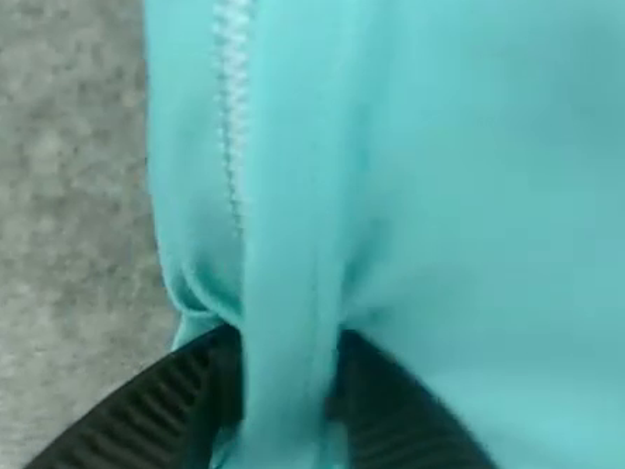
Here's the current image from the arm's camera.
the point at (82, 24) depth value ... 10cm
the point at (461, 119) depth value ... 11cm
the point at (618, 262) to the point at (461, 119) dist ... 4cm
